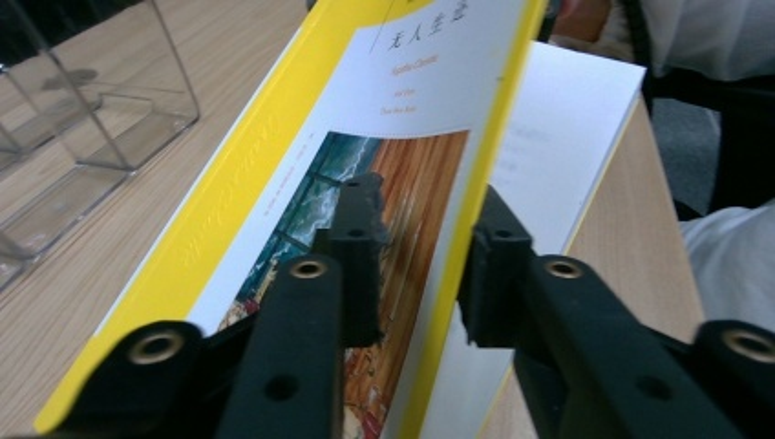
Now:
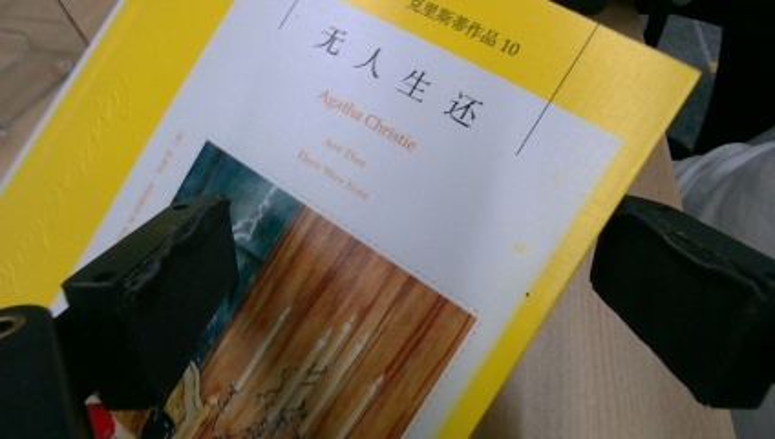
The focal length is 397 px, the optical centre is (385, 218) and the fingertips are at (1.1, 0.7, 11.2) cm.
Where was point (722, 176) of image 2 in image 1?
[727, 230]
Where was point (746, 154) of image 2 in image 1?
[747, 215]
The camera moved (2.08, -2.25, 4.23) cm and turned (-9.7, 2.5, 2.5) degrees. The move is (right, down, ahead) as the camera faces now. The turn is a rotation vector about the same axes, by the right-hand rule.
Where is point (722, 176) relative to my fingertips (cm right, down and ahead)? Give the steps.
In image 1: (727, 230)
Lens distortion: small
Without the rotation = (727, 230) rotated by (9.7, -2.5, -2.5) degrees = (701, 149)
Disparity in y = 149 − 176 = -27 px
Pixels from centre = 149 − 218 = -69 px
Depth = (focal length × move down − pixels from centre × move ahead) / disparity = (397 × (-2.25) − (-69) × 4.23) / (-27) = (-893.25 − (-291.87)) / (-27) = -601.38 / (-27) = 22.3 cm
Right of the camera ≈ 19.2 cm
Down from the camera ≈ -2.4 cm
From the fingertips = (right, down, depth) − fingertips = (19.2, -2.4, 22.3) − (1.1, 0.7, 11.2) = (18.1, -3.1, 11.1) cm
Would closing now pinch that exact spot? no
